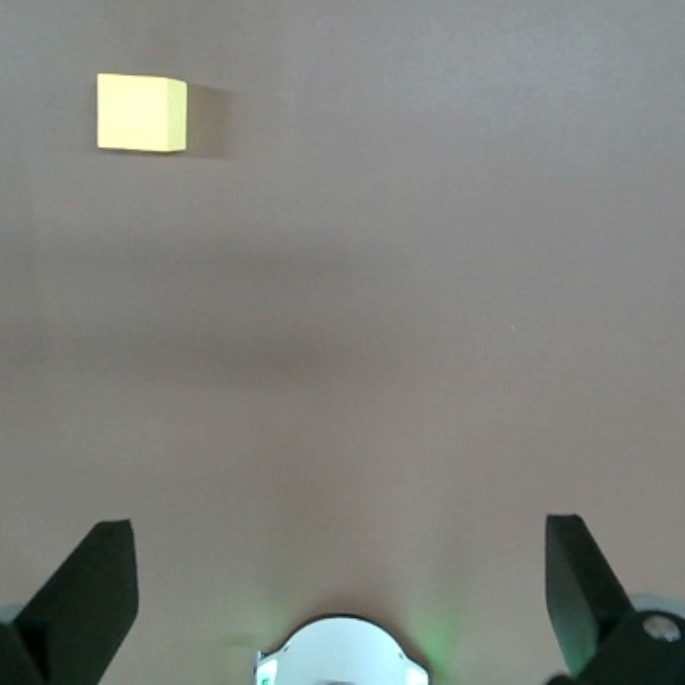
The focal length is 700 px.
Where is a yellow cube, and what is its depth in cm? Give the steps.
Pixel: (141, 106)
Endpoints: (97, 113), (186, 113)
Apparent span = 186 − 97 = 89 px
Actual span ≈ 7.5 cm
Distance from the camera = focal length × actual span / apparent span = 700 × 7.5 / 89 = 59.0 cm
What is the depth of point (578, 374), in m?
0.701
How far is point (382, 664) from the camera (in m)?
0.727
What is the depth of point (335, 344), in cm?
69.6
